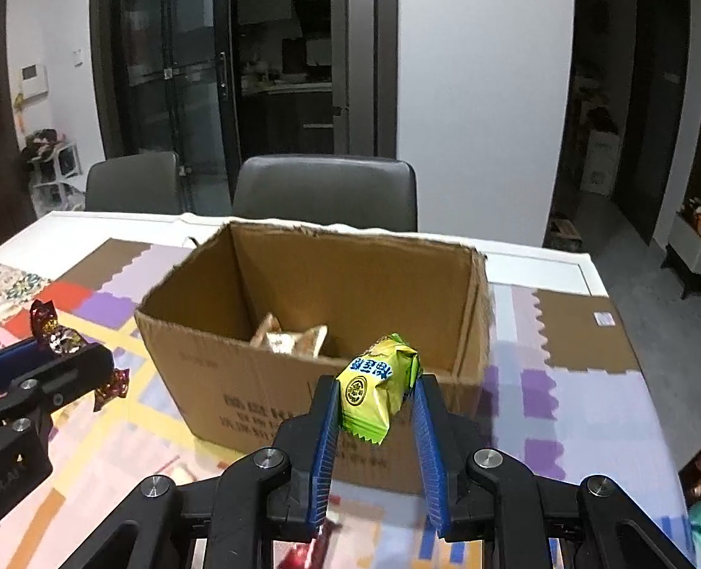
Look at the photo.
Input: Compute the norm of the vector from the spot at pixel (200, 53) to the spot at pixel (293, 70). In m, please.
Output: ~2.18 metres.
Input: What distance is the spot at pixel (378, 192) from the camera at? In m, please.
Output: ~0.67 metres.
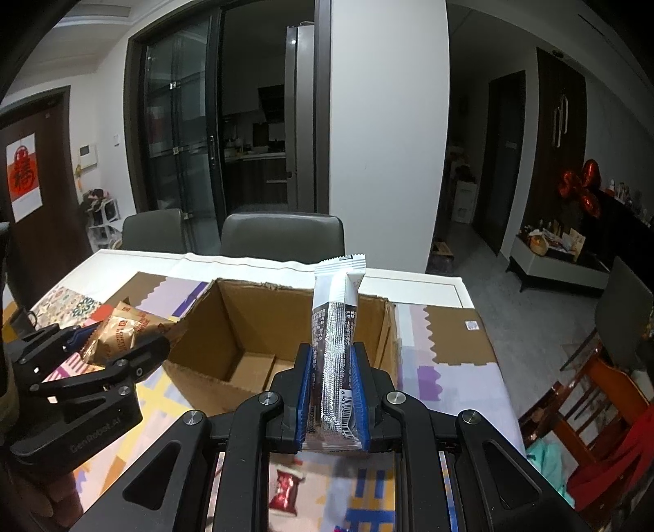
Input: Compute the norm of the vector from the spot at pixel (517, 359) to the spot at pixel (151, 172). In m, please.
Output: ~2.85 metres.
Input: What distance is the spot at pixel (151, 172) from the camera at? In m, please.
Output: ~1.44 metres.
